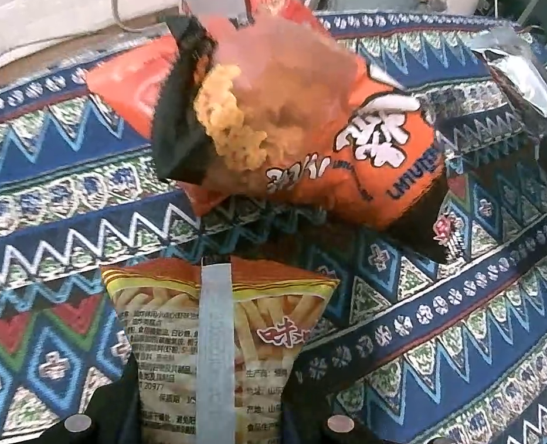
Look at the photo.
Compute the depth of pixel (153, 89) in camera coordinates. 165 millimetres.
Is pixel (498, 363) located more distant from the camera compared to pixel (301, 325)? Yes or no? Yes.
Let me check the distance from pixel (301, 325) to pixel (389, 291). 113 millimetres.
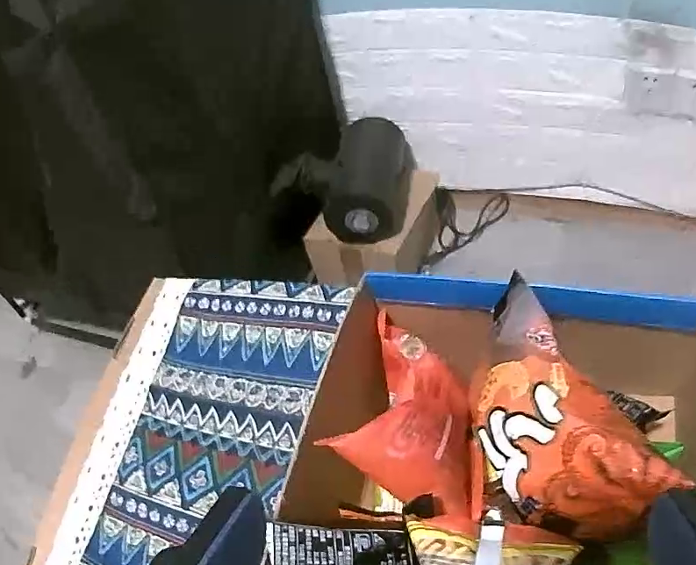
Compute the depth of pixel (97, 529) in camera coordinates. 385 millimetres.
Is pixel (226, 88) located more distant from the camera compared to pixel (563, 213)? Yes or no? No.
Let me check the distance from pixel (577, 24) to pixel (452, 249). 473 millimetres.
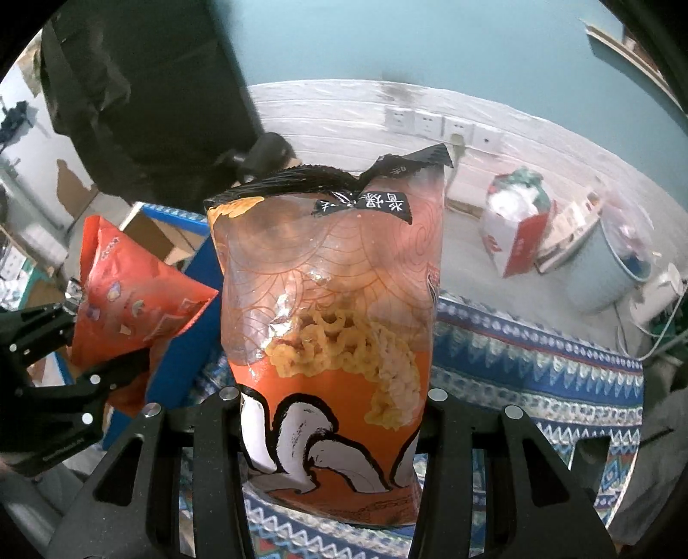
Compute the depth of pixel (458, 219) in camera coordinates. 806 millimetres.
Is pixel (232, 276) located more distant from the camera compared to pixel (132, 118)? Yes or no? No.
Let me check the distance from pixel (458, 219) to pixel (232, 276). 878 millimetres.
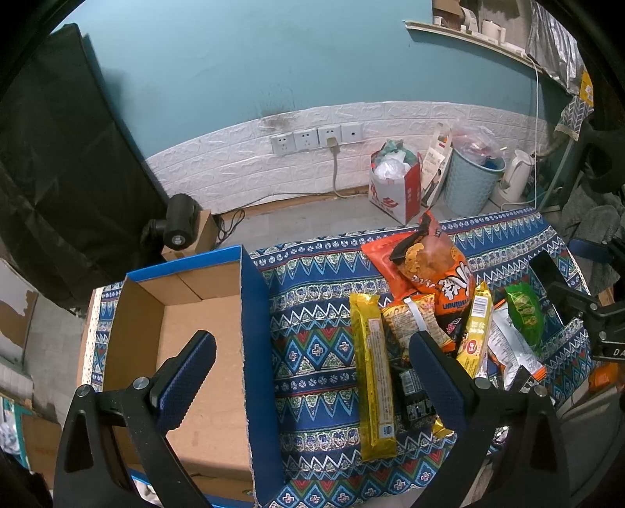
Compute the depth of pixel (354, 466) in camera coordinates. 207 millimetres.
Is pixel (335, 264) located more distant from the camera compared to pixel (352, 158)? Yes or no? No.
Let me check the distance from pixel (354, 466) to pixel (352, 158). 942 millimetres.
